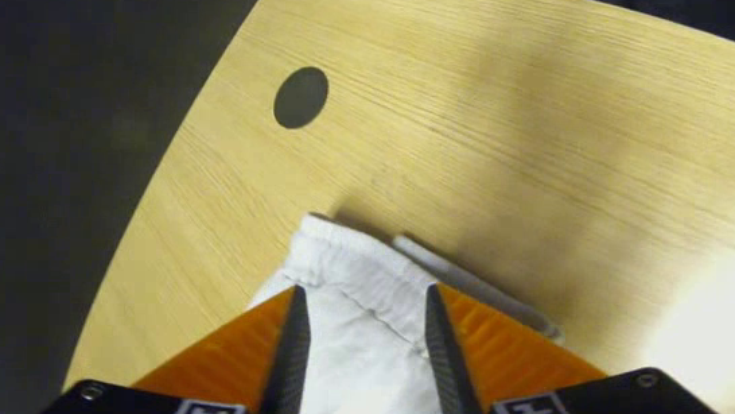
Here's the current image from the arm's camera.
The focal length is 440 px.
I need to know which of the spot at [242, 406] and the trousers at [357, 287] is farther from the camera. Answer: the trousers at [357, 287]
Estimate the distance from the camera to the spot at [28, 236]. Measure in mm. Answer: approximately 317 mm
i need the depth for the table at [567, 126]
Measure in mm. Answer: approximately 230 mm
From the camera, how far is the spot at [559, 54]? Measure in mm. Answer: approximately 237 mm
When you look at this picture and think about how far things are from the camera, which would you say is nearer, the spot at [654, 345] or the spot at [365, 165]? Answer: the spot at [654, 345]
Give the depth of the spot at [128, 247] relative to the camera. Measure in mm. Answer: approximately 423 mm
